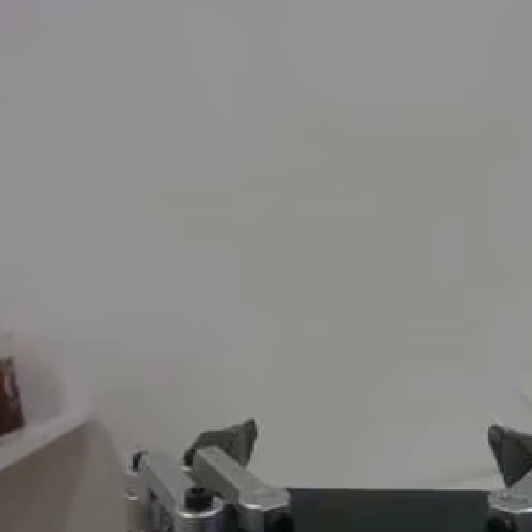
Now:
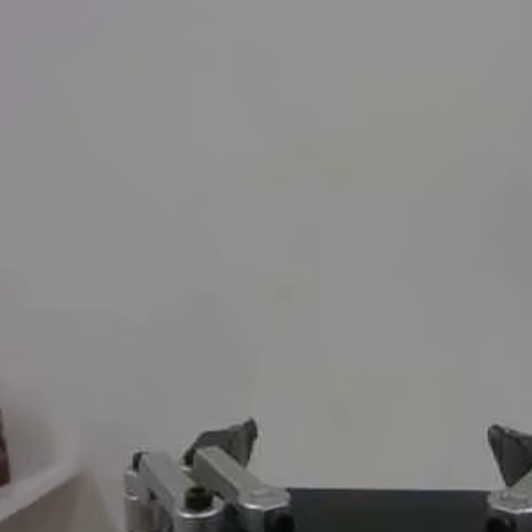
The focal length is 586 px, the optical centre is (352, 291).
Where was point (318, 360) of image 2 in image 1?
[319, 311]
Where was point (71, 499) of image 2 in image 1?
[82, 442]
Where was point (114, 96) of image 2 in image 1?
[116, 49]
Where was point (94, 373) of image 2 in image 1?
[102, 323]
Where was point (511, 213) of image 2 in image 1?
[509, 166]
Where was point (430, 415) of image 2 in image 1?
[427, 364]
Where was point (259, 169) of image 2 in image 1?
[261, 122]
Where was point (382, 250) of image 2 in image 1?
[381, 203]
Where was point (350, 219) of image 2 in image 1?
[350, 172]
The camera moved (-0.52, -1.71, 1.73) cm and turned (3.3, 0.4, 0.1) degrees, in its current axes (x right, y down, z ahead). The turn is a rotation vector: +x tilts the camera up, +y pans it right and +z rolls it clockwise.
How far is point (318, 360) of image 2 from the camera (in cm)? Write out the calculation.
Match in image 1: (319, 311)
Lens distortion: small
Without the rotation = (319, 311) rotated by (-3.3, -0.4, -0.1) degrees = (315, 345)
Shift in y = 345 - 360 = -15 px
Pixels from centre = 345 - 291 = 54 px
Depth = (focal length · move down - pixels from centre · move ahead) / shift = (586 · (-1.71) - 54 · 1.73) / (-15) = (-1002.06 - 93.42) / (-15) = -1095.48 / (-15) = 73.0 cm
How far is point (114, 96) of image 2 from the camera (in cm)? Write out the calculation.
Match in image 1: (116, 49)
Lens distortion: small
Without the rotation = (116, 49) rotated by (-3.3, -0.4, -0.1) degrees = (116, 87)
Shift in y = 87 - 96 = -9 px, too small to triangulate
Depth by eye ≈ 72.2 cm
